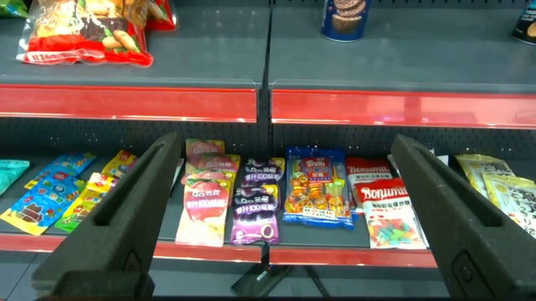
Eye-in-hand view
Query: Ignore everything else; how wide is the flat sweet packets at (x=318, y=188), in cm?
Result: That'd be about 14.9 centimeters.
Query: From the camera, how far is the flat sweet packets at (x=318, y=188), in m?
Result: Around 0.672 meters.
